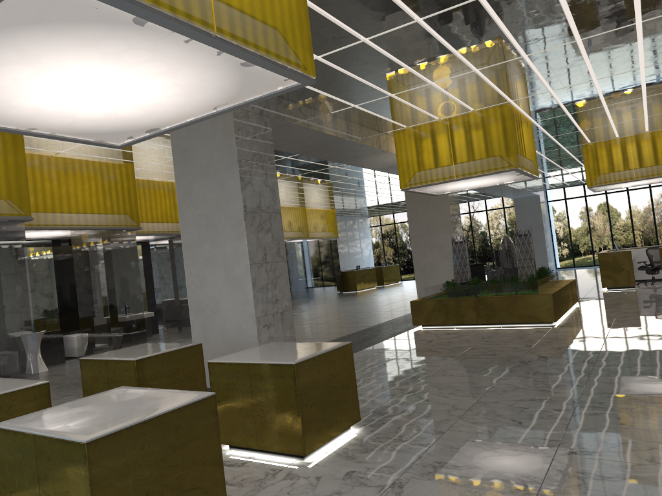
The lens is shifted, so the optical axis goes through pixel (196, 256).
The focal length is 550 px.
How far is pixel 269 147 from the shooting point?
37.1 ft

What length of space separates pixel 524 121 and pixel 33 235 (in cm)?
1462

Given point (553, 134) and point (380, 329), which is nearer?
point (380, 329)

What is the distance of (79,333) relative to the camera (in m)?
18.0

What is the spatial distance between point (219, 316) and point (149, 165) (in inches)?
318

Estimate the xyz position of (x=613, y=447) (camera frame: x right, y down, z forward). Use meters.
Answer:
(4.35, 2.01, 5.78)

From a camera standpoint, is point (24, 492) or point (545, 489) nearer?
point (24, 492)

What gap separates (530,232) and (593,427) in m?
12.0

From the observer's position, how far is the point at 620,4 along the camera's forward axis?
29.2ft

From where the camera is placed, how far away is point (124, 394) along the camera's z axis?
18.0 ft

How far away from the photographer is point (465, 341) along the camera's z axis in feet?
43.9

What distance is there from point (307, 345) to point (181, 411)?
3.22 m

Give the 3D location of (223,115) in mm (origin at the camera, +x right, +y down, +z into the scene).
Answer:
(515, -2687, 10542)

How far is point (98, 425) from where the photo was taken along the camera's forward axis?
4.36 metres

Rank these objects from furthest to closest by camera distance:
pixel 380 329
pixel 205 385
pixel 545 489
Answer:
pixel 380 329 → pixel 205 385 → pixel 545 489

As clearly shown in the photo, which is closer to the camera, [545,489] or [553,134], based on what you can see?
[545,489]

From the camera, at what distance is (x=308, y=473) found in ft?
19.5

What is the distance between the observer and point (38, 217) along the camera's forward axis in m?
14.1

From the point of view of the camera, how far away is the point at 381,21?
861 centimetres

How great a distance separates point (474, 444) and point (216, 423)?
3.30m

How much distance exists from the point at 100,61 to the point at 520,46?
9346 mm

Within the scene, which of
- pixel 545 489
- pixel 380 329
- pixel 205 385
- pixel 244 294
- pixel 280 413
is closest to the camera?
pixel 545 489

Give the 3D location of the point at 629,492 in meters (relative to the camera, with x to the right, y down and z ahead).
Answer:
(3.72, 2.04, 4.76)
